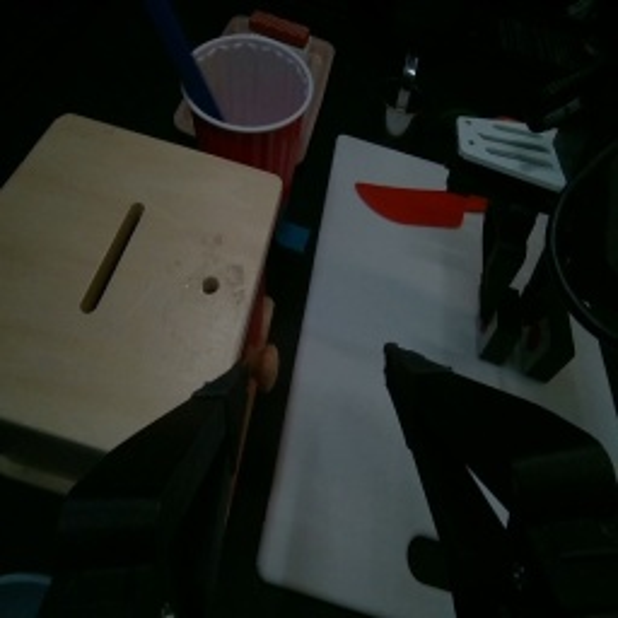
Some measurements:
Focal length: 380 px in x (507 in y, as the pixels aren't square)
1. i need the depth for the red knife seen at [423, 203]
Give it in cm. Roughly is fine. Just the number.
40
2. What's the camera depth reading for the spot at pixel [126, 307]? Give it in cm. Roughly is fine. Just the number.
18
3. The spot at pixel [339, 471] and the spot at pixel [32, 232]: which one is nearer to the camera?
spot at pixel [32, 232]
4. Could you estimate how much farther the spot at pixel [544, 351] is from the camera than the spot at pixel [218, 348]? Give it in cm. Roughly is fine. Just the number.
12
5. Could you estimate how far the spot at pixel [49, 346] is from the camera? Give it in cm. Roughly is fine. Just the number.
16
6. The spot at pixel [249, 141] — depth? Give it in cm. Roughly is fine. Just the number.
26
7. Give an estimate of the distance between the red knife seen at [423, 203] and the spot at pixel [49, 346]. Give it in cm. Roughly is fine. Just the number.
34
